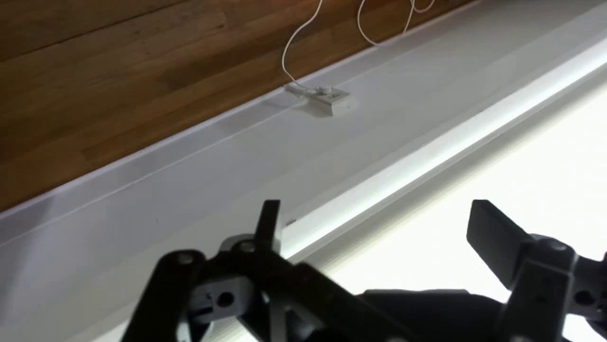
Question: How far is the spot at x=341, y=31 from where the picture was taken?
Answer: It's 114.9 centimeters away.

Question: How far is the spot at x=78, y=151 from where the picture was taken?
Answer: It's 92.3 centimeters away.

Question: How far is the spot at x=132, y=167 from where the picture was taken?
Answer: It's 92.9 centimeters away.

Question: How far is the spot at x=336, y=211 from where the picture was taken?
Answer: It's 40.1 centimeters away.

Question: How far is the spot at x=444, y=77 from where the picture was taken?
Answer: It's 89.7 centimeters away.

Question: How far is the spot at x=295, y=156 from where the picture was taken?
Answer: It's 76.1 centimeters away.

